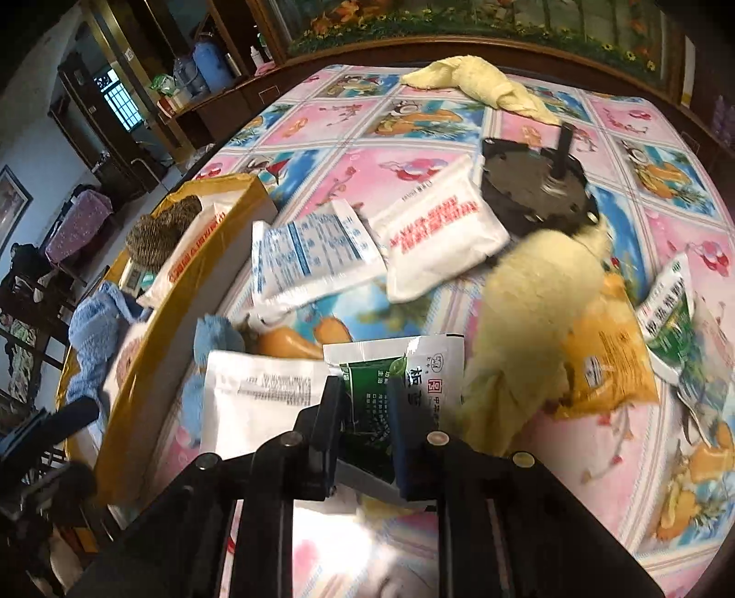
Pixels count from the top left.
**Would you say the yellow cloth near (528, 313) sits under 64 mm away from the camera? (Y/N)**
N.

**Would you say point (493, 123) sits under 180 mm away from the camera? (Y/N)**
N.

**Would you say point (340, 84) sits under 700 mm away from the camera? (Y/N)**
Y.

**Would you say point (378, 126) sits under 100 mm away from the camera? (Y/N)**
N.

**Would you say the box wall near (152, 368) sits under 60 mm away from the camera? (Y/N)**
N.

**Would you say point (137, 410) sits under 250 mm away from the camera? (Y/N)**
Y.

